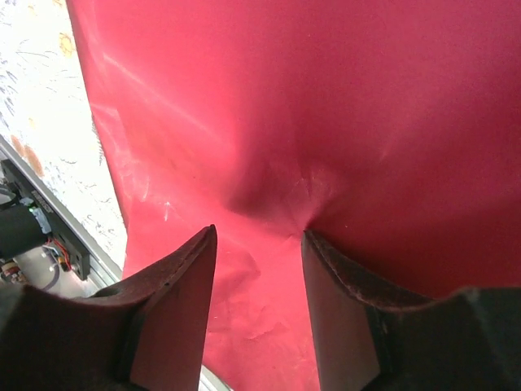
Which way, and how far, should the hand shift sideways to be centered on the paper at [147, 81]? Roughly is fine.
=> Left 63mm
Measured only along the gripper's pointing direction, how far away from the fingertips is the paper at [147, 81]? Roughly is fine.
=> 81mm
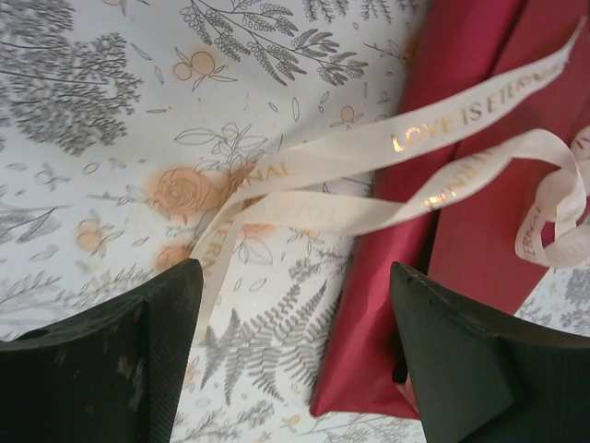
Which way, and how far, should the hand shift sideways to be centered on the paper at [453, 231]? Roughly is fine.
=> Right 105mm
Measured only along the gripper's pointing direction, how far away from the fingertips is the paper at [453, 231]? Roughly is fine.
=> 69mm
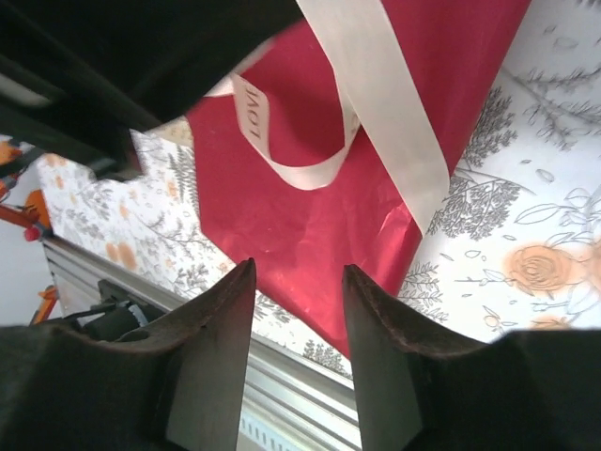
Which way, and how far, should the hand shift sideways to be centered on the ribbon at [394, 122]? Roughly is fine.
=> Right 40mm
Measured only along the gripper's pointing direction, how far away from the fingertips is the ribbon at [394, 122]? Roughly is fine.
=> 48mm
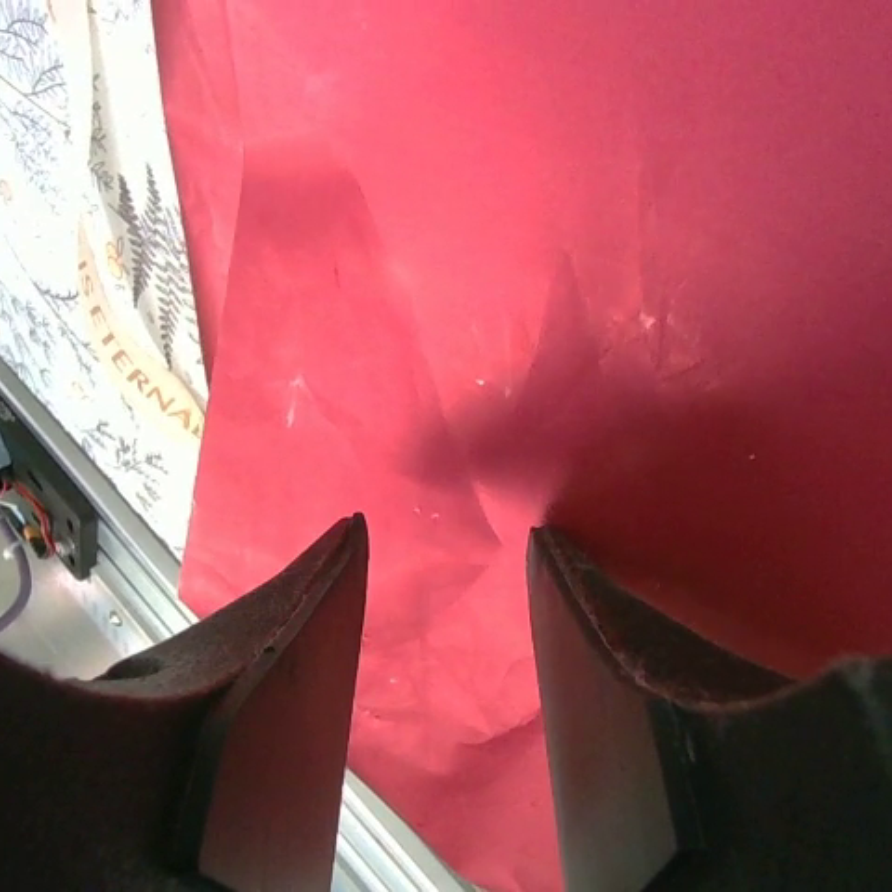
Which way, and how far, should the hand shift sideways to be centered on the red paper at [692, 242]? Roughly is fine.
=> Right 39mm
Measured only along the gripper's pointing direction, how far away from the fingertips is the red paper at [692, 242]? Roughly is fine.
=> 16mm
